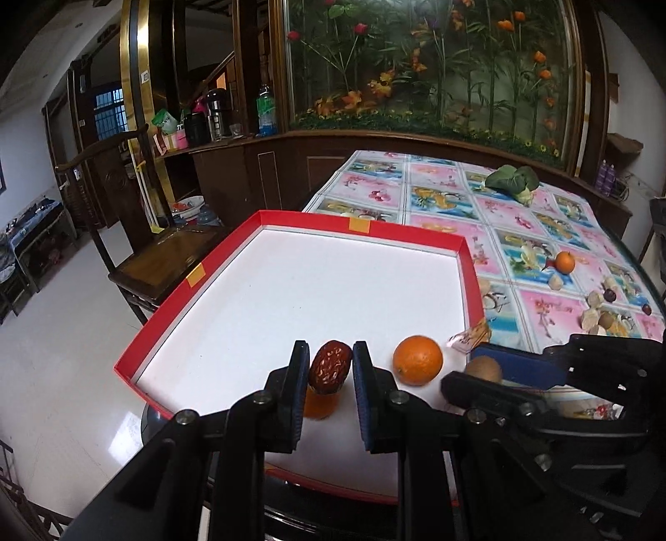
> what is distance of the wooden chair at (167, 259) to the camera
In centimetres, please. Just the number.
80.1
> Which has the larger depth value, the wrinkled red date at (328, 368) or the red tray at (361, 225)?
red tray
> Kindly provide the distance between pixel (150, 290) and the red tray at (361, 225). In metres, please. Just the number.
0.717
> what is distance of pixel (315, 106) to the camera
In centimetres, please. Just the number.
128.6
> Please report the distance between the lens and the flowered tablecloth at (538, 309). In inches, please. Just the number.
8.8
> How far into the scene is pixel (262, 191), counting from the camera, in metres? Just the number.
1.509
